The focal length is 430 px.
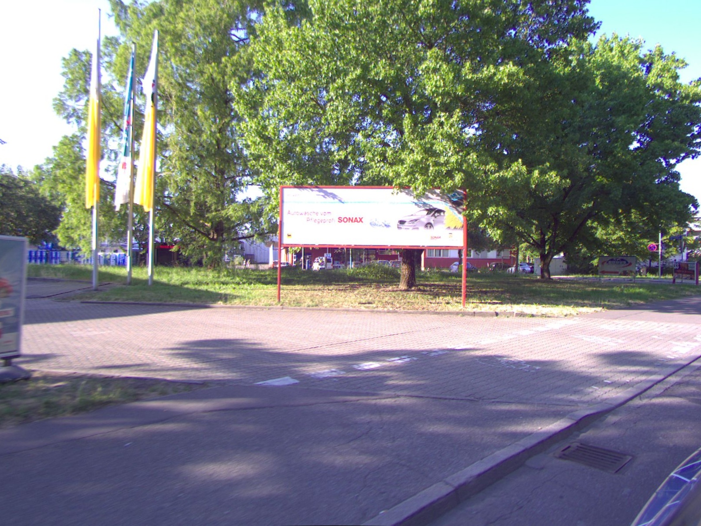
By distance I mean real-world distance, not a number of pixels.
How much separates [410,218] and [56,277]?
15.8m

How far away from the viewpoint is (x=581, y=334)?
8.79 m

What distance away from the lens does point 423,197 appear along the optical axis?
39.1ft

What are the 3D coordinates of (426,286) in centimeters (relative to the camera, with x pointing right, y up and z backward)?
(296, -85, -1705)

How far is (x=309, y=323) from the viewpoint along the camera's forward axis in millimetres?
9248

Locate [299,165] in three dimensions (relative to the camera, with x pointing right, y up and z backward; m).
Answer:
(-1.48, 2.75, -12.63)

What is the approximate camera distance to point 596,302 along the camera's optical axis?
43.3 feet

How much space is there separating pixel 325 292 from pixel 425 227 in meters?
4.24

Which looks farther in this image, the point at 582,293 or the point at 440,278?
the point at 440,278

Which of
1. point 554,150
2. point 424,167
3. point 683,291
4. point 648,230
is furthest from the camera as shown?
point 648,230

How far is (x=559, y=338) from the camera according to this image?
27.5ft

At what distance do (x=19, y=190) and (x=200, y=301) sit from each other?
27.6 m

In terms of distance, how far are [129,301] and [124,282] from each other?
19.1ft

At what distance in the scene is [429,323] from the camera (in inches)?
376

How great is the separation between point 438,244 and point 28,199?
99.0 feet

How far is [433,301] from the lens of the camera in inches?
498

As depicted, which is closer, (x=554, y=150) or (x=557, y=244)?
(x=554, y=150)

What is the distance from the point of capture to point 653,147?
18.6 meters

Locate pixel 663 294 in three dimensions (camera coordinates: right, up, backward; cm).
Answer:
(1140, -112, -1631)

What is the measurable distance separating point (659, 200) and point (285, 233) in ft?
54.7

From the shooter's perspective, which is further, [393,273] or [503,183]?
[393,273]

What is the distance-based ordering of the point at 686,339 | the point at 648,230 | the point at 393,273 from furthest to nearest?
the point at 648,230 > the point at 393,273 > the point at 686,339

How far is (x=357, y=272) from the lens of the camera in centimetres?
2148
